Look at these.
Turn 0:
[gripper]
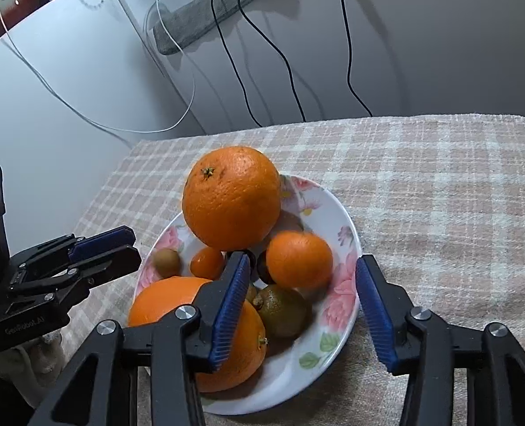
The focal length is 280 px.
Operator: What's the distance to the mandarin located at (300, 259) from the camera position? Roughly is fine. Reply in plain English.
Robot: Roughly 14 cm.
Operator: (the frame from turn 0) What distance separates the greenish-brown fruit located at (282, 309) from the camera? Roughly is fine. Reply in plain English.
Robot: The camera is 14 cm from the greenish-brown fruit located at (282, 309).
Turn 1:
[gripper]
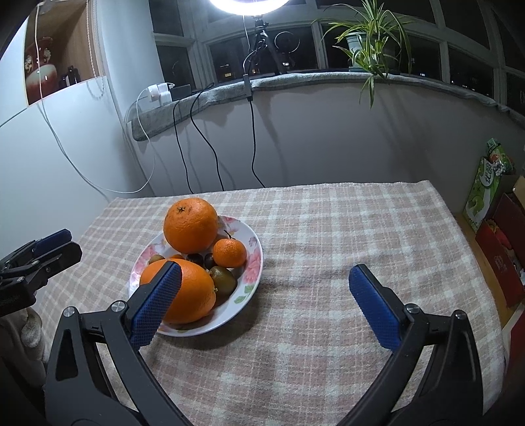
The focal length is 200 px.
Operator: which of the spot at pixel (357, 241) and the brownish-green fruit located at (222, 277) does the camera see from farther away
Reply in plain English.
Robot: Farther: the spot at pixel (357, 241)
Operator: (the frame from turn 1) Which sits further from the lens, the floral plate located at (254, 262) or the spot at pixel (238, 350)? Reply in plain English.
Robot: The floral plate located at (254, 262), I'd say.
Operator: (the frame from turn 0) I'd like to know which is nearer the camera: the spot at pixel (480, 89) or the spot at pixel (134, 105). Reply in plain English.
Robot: The nearer one is the spot at pixel (480, 89).
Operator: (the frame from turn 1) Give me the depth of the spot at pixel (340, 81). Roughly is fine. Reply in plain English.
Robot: It's 37 cm away.
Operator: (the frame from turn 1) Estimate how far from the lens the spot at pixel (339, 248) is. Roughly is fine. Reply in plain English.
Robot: Around 24 cm.
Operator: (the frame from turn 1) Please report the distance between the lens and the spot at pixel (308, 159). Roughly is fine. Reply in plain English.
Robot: It's roughly 51 cm from the lens.
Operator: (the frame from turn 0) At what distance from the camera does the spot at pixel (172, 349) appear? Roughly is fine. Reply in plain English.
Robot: It's roughly 7 cm from the lens.
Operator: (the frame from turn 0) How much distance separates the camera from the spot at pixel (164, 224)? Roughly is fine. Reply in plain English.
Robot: Estimated at 30 cm.
